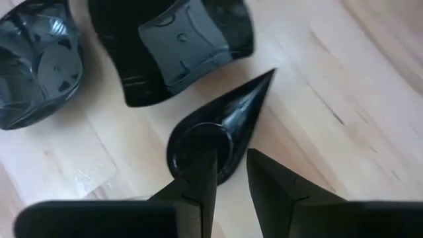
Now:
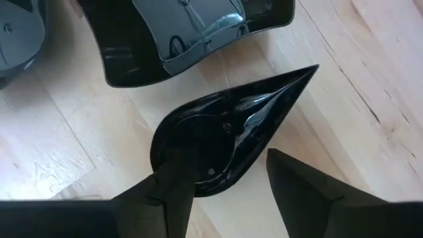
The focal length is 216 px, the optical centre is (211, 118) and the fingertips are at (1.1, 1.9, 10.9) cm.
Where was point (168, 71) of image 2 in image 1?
[171, 92]
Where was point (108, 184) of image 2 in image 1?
[129, 183]
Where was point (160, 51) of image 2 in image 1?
[165, 78]
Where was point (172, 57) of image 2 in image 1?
[175, 81]
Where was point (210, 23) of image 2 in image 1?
[203, 54]
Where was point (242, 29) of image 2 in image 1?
[226, 57]
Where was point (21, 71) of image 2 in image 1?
[66, 98]
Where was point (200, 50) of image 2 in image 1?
[195, 75]
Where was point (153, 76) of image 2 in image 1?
[160, 96]
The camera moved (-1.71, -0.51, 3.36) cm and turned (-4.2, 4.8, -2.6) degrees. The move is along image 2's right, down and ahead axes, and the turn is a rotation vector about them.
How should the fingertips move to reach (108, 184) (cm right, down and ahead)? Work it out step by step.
Same point in image 1: (129, 183)
Lens distortion: small
With the camera's turn undone = (129, 183) rotated by (4.2, -4.8, 2.6) degrees = (107, 164)
Parallax in y = 164 - 184 = -20 px
Pixels from centre = 164 - 118 = 46 px
Depth = (focal length · move down - pixels from centre · move ahead) / parallax = (216 · (-0.51) - 46 · 3.36) / (-20) = (-110.16 - 154.56) / (-20) = -264.72 / (-20) = 13.2 cm
Right of the camera = (x - centre x) · depth / focal length = (108 - 211) · 13.2 / 216 = -6.3 cm
Down from the camera = (y - centre y) · depth / focal length = (184 - 118) · 13.2 / 216 = 4.0 cm
Offset = (right, down, depth) - fingertips = (-6.3, 4.0, 13.2) - (1.1, 1.9, 10.9) = (-7.4, 2.1, 2.3) cm
Between the fingers? no
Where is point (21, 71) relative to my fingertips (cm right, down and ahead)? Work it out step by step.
Same point in image 1: (66, 98)
Lens distortion: small
With the camera's turn undone = (66, 98) rotated by (4.2, -4.8, 2.6) degrees = (38, 73)
Parallax in x = 38 - 21 = 17 px
Pixels from centre = 38 - 211 = -173 px
Depth = (focal length · move right - pixels from centre · move ahead) / parallax = (216 · (-1.71) - (-173) · 3.36) / 17 = (-369.36 - (-581.28)) / 17 = 211.92 / 17 = 12.5 cm
Right of the camera ≈ -11.2 cm
Down from the camera ≈ -2.8 cm
Offset = (right, down, depth) - fingertips = (-11.2, -2.8, 12.5) - (1.1, 1.9, 10.9) = (-12.3, -4.7, 1.6) cm
Between the fingers? no
